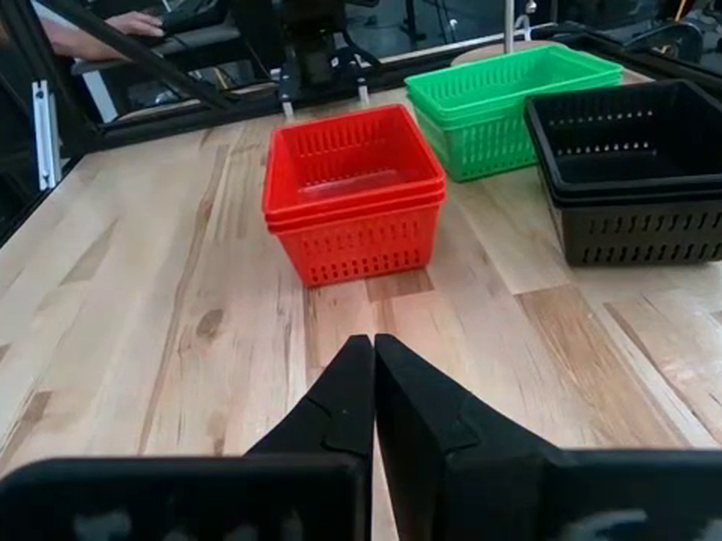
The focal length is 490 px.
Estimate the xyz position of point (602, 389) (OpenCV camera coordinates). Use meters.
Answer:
(0.117, 0.058, 0.243)

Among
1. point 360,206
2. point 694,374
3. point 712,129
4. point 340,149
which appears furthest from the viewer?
point 340,149

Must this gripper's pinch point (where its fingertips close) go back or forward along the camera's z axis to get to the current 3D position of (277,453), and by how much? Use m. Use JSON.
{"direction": "back", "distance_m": 0.053}

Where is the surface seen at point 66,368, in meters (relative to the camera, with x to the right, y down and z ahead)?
(-0.196, 0.066, 0.308)

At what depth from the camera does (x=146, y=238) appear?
0.439m

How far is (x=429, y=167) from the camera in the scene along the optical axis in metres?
0.320

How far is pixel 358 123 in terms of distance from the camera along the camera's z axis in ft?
1.359

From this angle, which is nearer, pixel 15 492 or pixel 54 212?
pixel 15 492

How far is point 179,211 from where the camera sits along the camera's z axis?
47.6 centimetres

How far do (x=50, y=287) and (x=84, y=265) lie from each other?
3.4cm

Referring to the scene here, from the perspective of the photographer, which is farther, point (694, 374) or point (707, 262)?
point (707, 262)

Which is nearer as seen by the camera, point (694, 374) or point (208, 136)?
point (694, 374)

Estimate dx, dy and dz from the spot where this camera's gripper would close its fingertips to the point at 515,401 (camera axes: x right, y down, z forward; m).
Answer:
(0.073, 0.046, 0.134)

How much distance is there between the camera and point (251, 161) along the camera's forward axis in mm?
549

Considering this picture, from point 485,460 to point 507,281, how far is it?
27.6 cm

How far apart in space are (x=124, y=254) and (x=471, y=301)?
11.98 inches

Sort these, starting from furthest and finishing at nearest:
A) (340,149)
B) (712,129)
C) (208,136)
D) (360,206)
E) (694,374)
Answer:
(208,136) > (340,149) > (712,129) > (360,206) > (694,374)

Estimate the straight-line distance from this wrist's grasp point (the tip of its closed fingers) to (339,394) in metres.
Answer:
0.037

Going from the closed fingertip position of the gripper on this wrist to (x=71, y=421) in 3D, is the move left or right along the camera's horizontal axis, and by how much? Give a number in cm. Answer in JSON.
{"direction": "left", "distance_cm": 17.2}

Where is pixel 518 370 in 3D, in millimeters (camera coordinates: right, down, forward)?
(82, 52, 260)

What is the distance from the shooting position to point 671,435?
220 millimetres

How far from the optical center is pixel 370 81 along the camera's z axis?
0.680m

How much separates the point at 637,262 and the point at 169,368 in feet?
0.978

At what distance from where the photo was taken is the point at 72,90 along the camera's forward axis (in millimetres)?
637

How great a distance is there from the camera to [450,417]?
0.223 ft

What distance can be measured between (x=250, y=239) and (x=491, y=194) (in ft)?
0.674

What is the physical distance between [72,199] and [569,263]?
0.529 meters
